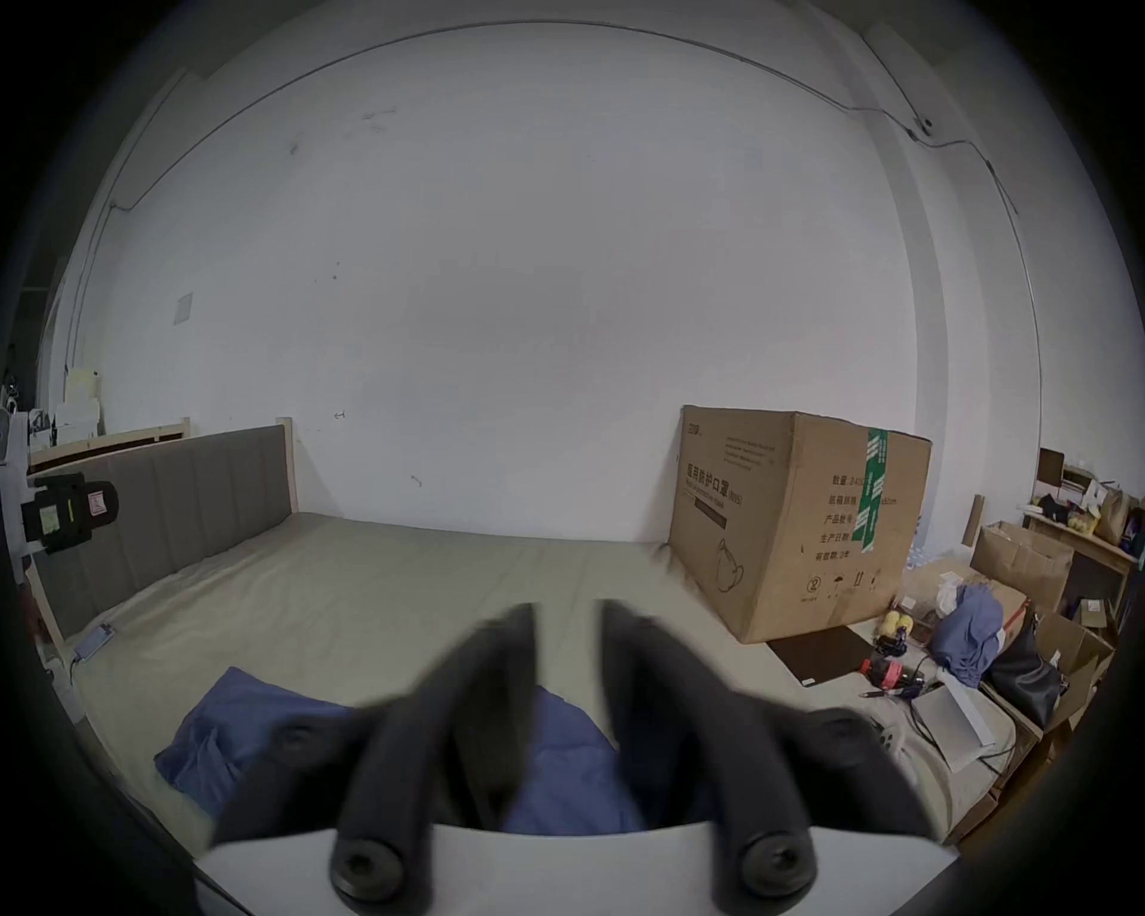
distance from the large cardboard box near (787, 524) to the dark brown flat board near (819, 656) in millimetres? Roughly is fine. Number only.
327
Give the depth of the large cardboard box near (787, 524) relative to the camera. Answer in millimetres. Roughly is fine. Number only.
570
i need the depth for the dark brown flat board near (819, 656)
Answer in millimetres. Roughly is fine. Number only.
525
